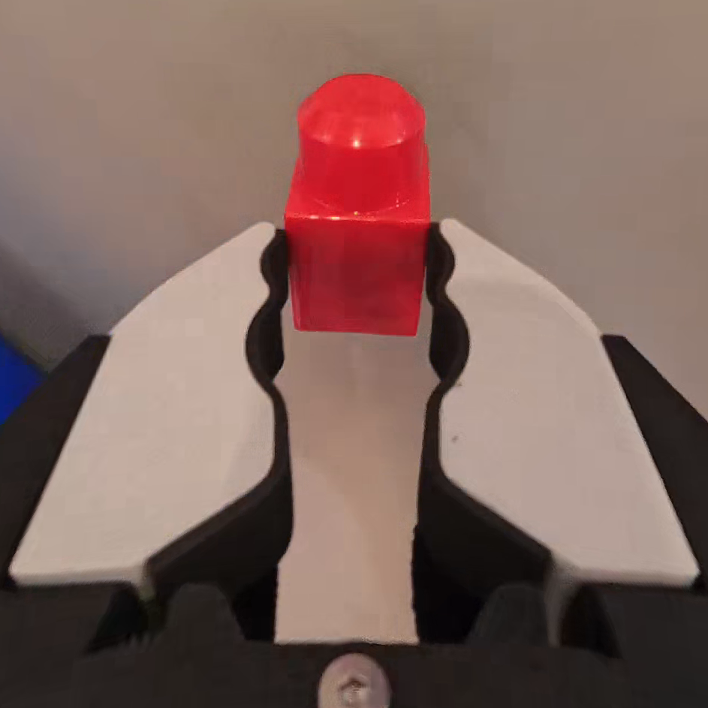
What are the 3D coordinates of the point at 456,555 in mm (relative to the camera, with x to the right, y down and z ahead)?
(12, 23, 76)

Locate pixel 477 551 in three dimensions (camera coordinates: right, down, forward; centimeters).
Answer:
(1.4, 2.2, 7.3)

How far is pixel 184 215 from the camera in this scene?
20.4 cm

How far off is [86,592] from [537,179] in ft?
0.562

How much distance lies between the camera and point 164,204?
0.203 metres

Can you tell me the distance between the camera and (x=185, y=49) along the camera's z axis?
0.598ft

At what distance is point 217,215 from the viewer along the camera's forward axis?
0.667ft

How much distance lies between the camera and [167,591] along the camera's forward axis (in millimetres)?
67

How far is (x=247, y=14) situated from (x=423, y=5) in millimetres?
55

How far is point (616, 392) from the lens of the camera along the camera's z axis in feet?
0.276

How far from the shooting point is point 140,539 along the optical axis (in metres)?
0.068

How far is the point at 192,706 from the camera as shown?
5.3 centimetres

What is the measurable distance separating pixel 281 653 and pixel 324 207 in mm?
90

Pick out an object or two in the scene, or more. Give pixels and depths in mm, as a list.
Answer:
- red block [357,239]: 127 mm
